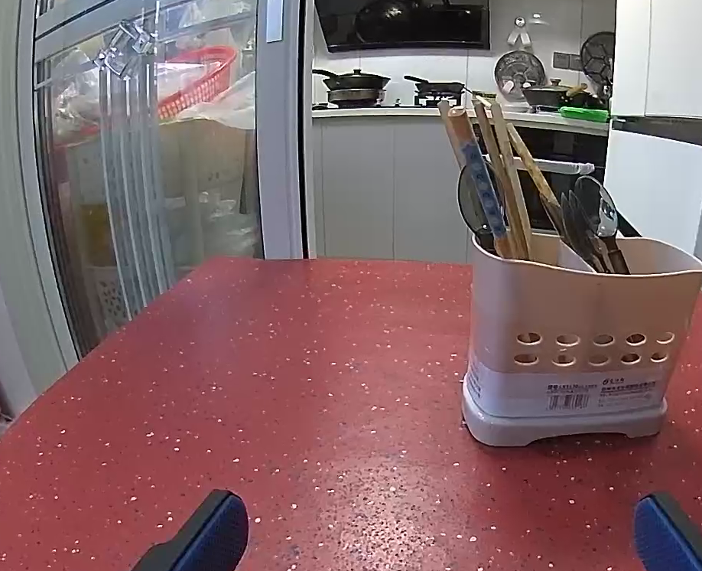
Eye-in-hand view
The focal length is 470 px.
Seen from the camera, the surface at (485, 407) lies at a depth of 30.0 cm.
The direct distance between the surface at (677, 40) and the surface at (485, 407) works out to 86.3 cm.
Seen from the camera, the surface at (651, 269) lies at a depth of 30.4 cm.
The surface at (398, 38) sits 232.9 cm from the camera.
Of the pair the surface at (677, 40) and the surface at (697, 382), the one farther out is the surface at (677, 40).
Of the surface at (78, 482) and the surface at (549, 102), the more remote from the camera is the surface at (549, 102).
